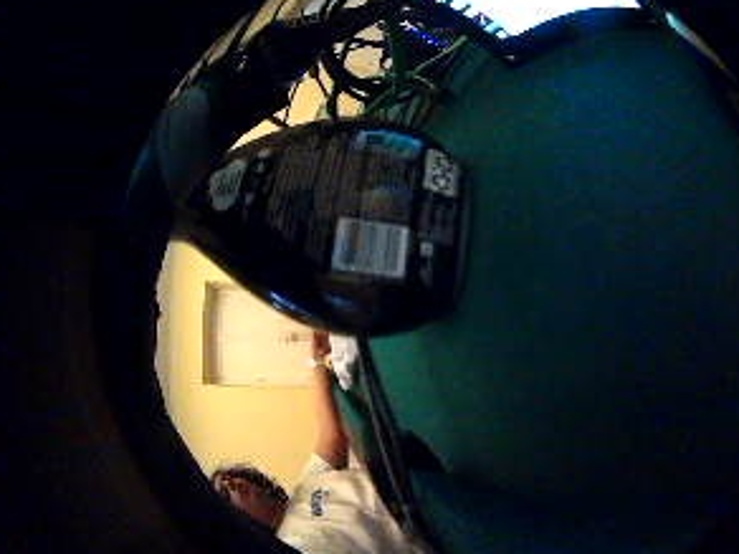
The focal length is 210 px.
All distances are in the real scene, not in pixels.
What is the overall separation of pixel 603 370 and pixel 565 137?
90 millimetres

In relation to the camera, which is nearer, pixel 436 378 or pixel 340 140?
pixel 340 140

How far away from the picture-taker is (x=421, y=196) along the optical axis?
0.09 meters

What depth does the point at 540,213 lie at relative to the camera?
0.190ft

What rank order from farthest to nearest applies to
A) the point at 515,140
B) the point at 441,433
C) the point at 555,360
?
1. the point at 441,433
2. the point at 515,140
3. the point at 555,360

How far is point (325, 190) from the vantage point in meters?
0.09

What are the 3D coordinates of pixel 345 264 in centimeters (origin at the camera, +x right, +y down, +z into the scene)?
(-1.0, -0.5, 8.7)

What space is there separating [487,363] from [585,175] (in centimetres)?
9.1

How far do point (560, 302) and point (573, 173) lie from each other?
0.05 metres

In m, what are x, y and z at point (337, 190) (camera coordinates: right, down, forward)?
(-0.016, -0.036, 0.086)

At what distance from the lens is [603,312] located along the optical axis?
0.03 metres

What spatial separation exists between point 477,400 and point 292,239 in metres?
0.11

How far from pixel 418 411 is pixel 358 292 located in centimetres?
11.5

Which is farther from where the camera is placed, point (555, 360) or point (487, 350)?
point (487, 350)

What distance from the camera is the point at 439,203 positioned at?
0.309ft

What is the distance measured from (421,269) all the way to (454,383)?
0.07 metres

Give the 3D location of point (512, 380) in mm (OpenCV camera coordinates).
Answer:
(55, 45, 64)

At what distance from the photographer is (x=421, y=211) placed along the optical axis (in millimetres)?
93

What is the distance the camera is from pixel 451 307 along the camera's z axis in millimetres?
103

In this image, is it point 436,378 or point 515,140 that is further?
point 436,378

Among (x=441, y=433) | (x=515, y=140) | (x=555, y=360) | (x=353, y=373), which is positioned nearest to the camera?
(x=555, y=360)

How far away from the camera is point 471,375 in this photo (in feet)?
0.29

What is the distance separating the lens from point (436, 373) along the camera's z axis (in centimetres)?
11.9
